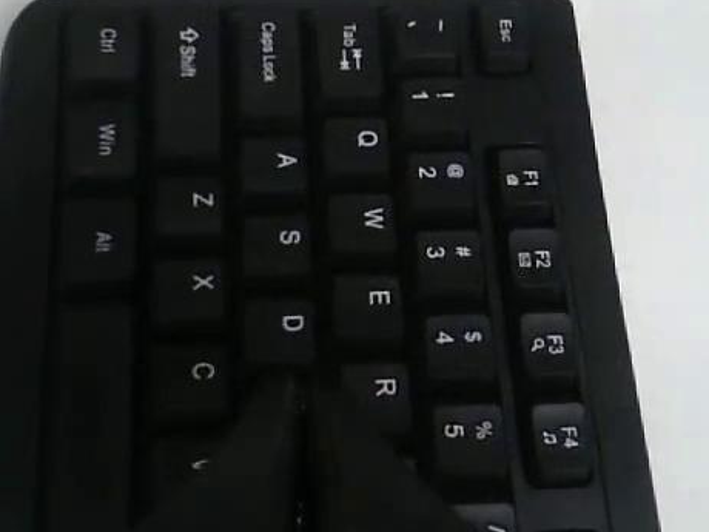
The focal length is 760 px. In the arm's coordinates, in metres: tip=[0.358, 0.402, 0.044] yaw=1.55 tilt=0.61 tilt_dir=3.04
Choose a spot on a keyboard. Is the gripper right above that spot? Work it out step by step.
Keyboard: at (333, 188)
Where the gripper would land: (287, 468)
Offset right in the picture: about 0.010 m
Offset up in the picture: about 0.061 m
Picture right, in the arm's axes = (cos(yaw), sin(yaw)) = (cos(1.55), sin(1.55)) = (0.021, 1.000)
Picture up, in the arm's axes = (-sin(yaw), cos(yaw)) = (-1.000, 0.021)
Move = offset right * picture right + offset up * picture up = 0.010 * (0.021, 1.000) + 0.061 * (-1.000, 0.021) = (-0.061, 0.011) m
New position = tip + move = (0.358, 0.402) + (-0.061, 0.011) = (0.297, 0.413) m
Length of the move = sqrt((-0.061)^2 + 0.011^2) = 0.062 m
Lined up (within 0.02 m)? 0.062 >= 0.02, so no
